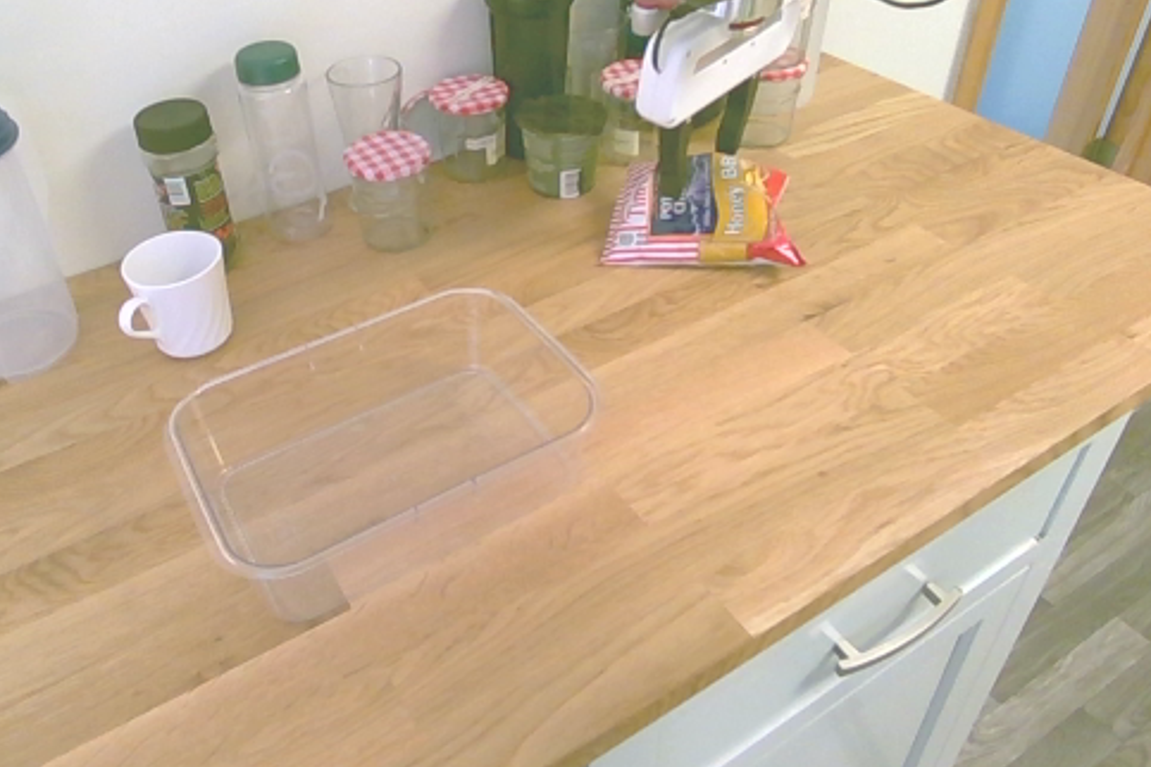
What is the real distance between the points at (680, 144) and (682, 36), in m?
0.108
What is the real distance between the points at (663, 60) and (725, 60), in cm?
7.7
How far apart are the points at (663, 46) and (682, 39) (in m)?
0.016
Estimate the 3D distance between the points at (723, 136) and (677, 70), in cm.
18.4
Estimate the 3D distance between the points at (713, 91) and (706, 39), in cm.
6.0
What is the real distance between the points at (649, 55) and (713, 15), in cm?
6.1
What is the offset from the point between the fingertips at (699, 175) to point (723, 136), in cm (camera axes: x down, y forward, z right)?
-3.7, 1.0, 2.5
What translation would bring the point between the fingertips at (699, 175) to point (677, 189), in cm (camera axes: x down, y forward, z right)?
1.7, -3.7, -2.9
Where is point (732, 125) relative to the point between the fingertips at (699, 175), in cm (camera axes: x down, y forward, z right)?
-4.6, -0.4, 3.0
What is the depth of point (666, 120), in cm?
75.3
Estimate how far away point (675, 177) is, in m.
0.837
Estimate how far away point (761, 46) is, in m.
0.813
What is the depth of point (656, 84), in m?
0.743
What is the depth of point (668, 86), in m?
0.736
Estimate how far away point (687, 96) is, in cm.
75.6
